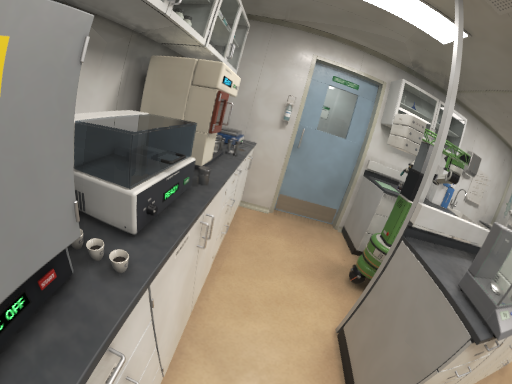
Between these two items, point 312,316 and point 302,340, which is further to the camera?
point 312,316

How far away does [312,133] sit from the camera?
2.636 metres

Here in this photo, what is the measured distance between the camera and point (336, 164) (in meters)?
2.731

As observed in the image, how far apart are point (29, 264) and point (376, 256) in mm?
2032

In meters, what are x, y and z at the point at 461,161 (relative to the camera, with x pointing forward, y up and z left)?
(1.316, 0.265, -1.784)

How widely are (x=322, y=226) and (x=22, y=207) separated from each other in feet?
9.953

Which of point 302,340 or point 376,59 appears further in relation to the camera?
point 376,59

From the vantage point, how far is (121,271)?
0.381m

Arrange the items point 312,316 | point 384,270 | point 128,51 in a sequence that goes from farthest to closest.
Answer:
point 312,316
point 384,270
point 128,51

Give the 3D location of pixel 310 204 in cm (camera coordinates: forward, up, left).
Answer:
(295.0, -17.1, -74.4)

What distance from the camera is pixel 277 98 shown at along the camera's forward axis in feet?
7.990

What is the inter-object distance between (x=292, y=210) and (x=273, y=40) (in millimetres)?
2229

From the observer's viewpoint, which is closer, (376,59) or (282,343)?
(282,343)

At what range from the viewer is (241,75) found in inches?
93.71

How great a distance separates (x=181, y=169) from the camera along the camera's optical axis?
715 mm

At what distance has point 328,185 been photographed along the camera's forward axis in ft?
9.304

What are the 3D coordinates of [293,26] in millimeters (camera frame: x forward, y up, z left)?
(2095, 1974, -447)

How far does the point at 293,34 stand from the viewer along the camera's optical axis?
7.023 ft

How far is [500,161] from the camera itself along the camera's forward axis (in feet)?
7.141

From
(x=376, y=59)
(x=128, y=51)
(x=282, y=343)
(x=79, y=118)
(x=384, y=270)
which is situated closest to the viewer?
(x=79, y=118)

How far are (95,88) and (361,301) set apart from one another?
1868 millimetres

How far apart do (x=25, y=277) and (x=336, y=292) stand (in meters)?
1.998

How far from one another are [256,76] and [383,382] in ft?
9.536
